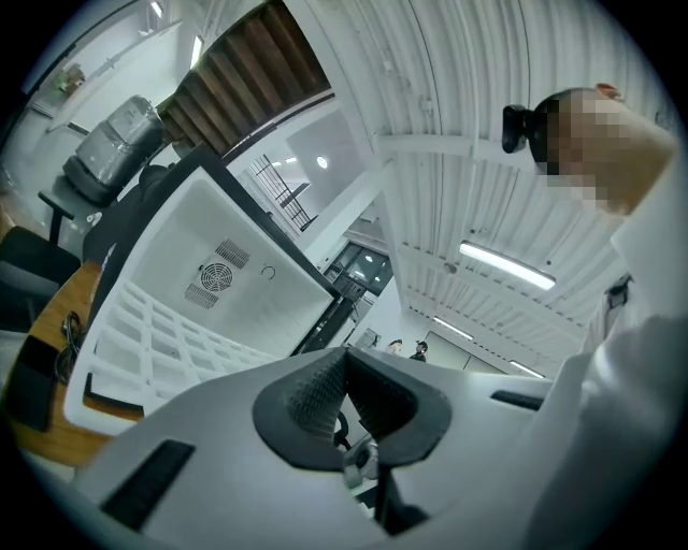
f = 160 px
Which sits closer to the camera, point (271, 135) or point (396, 237), in this frame?
a: point (271, 135)
b: point (396, 237)
a
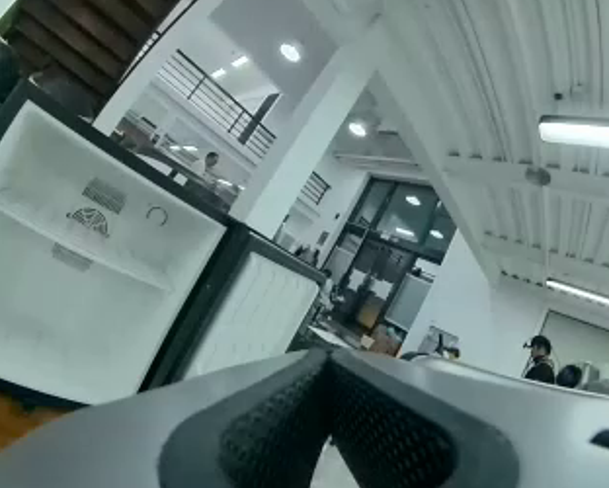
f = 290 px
Which sits closer to the camera, point (487, 6) or point (244, 354), in this frame?
a: point (244, 354)
b: point (487, 6)
a
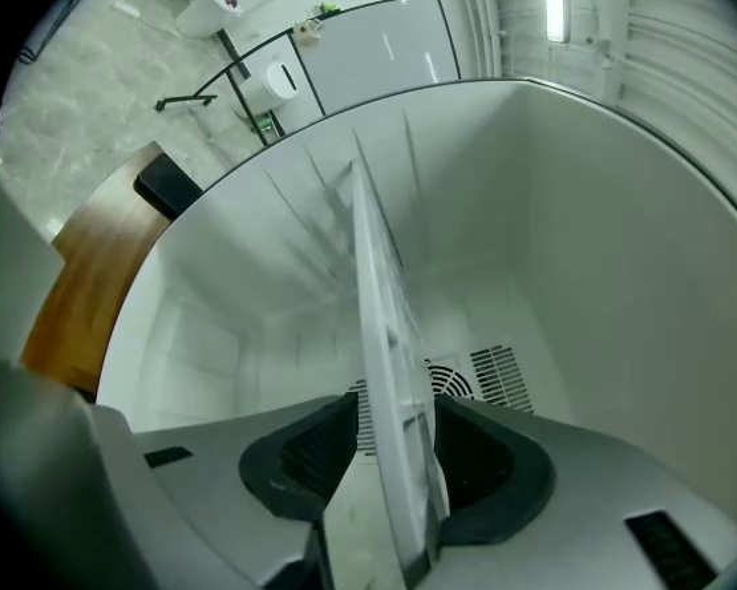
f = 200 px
Which sits closer to the camera, point (578, 326) or point (292, 258), in this frame?
a: point (292, 258)
b: point (578, 326)
b
